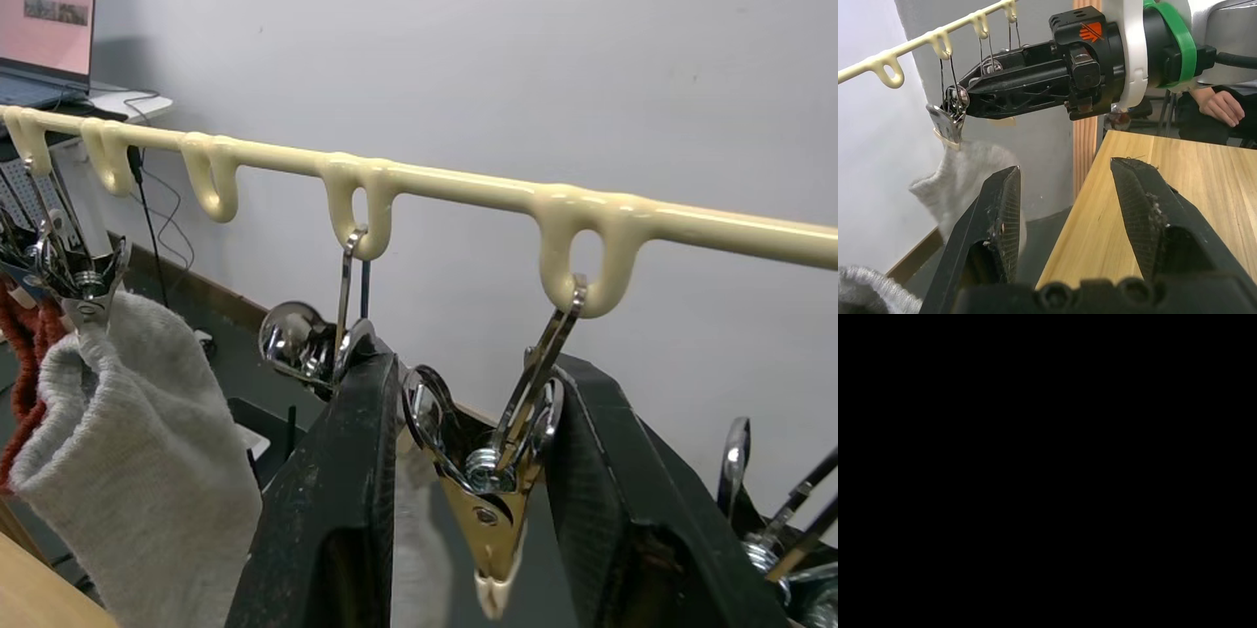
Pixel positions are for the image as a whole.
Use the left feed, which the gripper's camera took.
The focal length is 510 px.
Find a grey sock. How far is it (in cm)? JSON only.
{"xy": [129, 432], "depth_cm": 14.3}
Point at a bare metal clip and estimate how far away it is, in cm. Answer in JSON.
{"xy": [491, 524], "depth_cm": 9.3}
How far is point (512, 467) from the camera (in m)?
0.084
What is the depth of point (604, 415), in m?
0.073
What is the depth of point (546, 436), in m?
0.080
